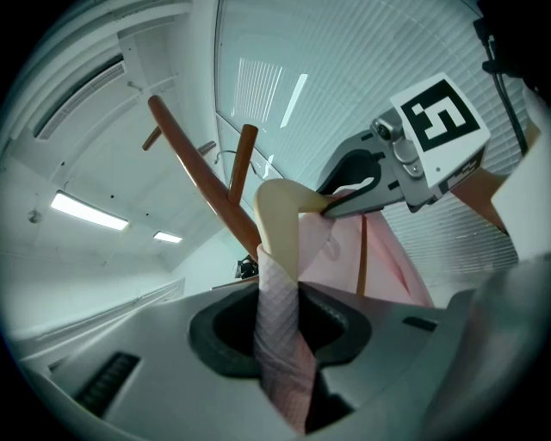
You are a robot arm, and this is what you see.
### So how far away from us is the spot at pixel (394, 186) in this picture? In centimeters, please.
The spot at pixel (394, 186) is at a depth of 9.4 centimeters.

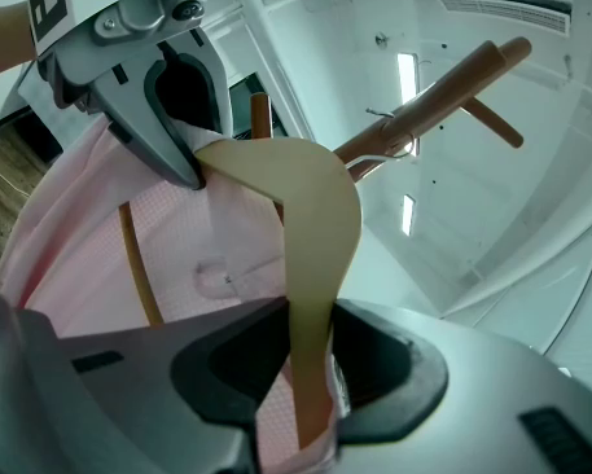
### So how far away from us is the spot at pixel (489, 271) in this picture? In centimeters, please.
The spot at pixel (489, 271) is at a depth of 187.6 centimeters.

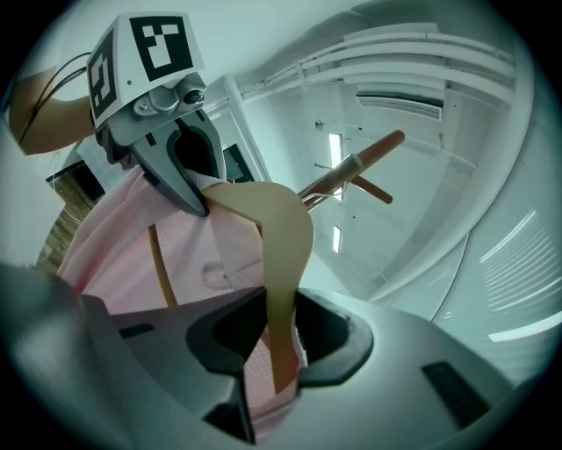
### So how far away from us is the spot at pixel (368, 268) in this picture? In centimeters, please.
The spot at pixel (368, 268) is at a depth of 258.6 centimeters.

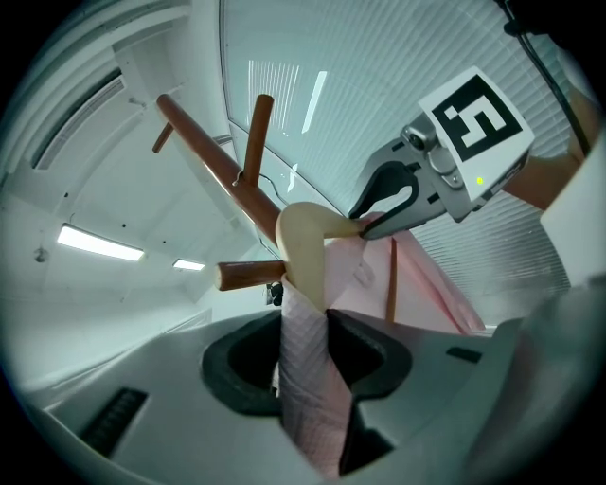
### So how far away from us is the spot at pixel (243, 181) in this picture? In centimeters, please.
The spot at pixel (243, 181) is at a depth of 13.9 centimeters.

